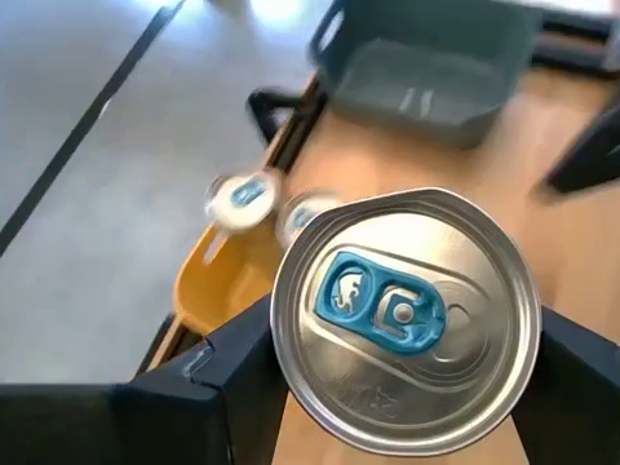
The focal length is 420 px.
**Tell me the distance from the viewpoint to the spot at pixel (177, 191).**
151.9 cm.

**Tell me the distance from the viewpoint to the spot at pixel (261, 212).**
29.3 cm.

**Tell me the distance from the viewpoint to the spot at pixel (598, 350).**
6.7 cm.

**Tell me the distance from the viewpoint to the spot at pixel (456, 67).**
48.0 cm.

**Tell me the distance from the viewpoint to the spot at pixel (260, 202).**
29.6 cm.

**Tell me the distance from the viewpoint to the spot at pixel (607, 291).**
35.7 cm.

